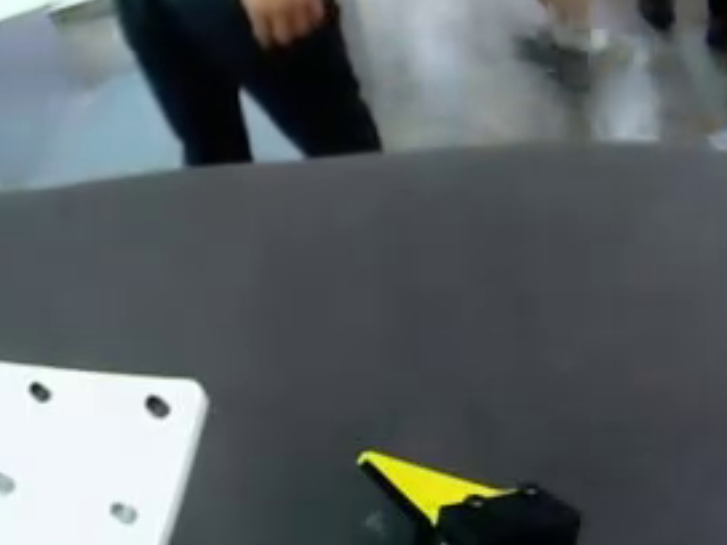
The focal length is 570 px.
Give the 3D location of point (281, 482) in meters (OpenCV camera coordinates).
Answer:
(-0.034, 0.099, 0.255)

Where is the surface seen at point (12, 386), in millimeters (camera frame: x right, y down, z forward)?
(-213, 73, 297)

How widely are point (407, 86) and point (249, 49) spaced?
1.090m

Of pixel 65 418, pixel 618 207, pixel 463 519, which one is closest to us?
pixel 463 519

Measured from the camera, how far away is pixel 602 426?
0.820ft

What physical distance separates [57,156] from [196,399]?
1774 millimetres

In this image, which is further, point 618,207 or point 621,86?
point 621,86

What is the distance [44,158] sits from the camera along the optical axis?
1.712 metres

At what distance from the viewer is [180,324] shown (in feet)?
1.059

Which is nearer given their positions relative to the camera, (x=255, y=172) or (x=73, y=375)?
(x=73, y=375)

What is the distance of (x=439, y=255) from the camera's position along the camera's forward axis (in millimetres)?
331

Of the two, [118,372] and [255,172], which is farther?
[255,172]

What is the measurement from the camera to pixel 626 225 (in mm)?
322

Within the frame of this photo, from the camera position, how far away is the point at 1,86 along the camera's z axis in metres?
1.628

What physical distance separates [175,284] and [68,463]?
13.3 cm

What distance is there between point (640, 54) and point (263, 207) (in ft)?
5.957

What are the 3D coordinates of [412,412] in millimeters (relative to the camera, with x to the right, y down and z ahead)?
(26, 67, 271)

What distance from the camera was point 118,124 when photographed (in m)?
1.782

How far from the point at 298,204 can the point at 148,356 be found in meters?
0.141

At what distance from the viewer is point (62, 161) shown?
168.5 centimetres

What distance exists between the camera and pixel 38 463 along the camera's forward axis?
0.261 m

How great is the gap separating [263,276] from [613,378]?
0.211 meters

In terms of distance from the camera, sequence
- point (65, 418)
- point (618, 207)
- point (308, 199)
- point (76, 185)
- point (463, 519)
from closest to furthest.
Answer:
point (463, 519) → point (65, 418) → point (618, 207) → point (308, 199) → point (76, 185)
